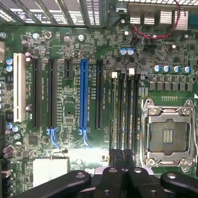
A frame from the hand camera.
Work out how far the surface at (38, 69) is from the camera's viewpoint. Looks like 10.2 inches.
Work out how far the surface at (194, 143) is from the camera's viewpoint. Looks like 10.3 inches.
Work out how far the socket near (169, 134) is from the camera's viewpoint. Looks like 10.3 inches.
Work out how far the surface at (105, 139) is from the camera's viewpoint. Looks like 10.5 inches.
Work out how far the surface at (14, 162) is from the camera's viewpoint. Looks like 10.7 inches.
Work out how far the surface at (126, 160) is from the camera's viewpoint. Looks like 5.2 inches.
